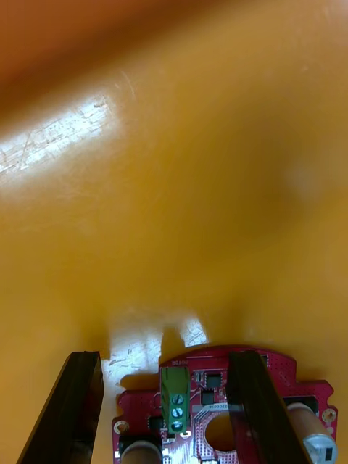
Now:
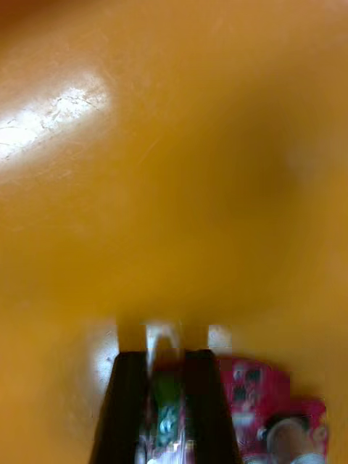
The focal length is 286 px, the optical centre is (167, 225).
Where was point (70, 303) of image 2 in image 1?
[83, 332]
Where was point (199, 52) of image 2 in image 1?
[198, 119]
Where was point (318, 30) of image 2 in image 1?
[302, 100]
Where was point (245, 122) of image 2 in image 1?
[239, 177]
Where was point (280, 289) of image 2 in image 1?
[272, 319]
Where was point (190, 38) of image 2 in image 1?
[190, 108]
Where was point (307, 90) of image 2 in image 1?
[293, 149]
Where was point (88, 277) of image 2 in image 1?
[99, 310]
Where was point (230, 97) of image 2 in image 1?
[226, 156]
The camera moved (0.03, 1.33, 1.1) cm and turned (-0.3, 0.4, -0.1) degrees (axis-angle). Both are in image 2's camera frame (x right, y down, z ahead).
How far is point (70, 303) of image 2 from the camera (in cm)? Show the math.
In image 1: (83, 332)
Lens distortion: small
With the camera's turn undone = (83, 332) rotated by (0.3, -0.4, 0.1) degrees = (81, 330)
Disparity in y = 330 - 303 = 27 px
Pixels from centre = 330 - 225 = 105 px
Depth = (focal length * move down - pixels from centre * move ahead) / disparity = (286 * 1.33 - 105 * 1.1) / 27 = (380.38 - 115.5) / 27 = 264.88 / 27 = 9.8 cm
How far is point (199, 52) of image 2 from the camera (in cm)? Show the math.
In image 1: (198, 119)
Lens distortion: small
With the camera's turn undone = (198, 119) rotated by (0.3, -0.4, 0.1) degrees = (196, 117)
Disparity in y = 117 - 52 = 65 px
Pixels from centre = 117 - 225 = -108 px
Depth = (focal length * move down - pixels from centre * move ahead) / disparity = (286 * 1.33 - (-108) * 1.1) / 65 = (380.38 - (-118.8)) / 65 = 499.18 / 65 = 7.7 cm
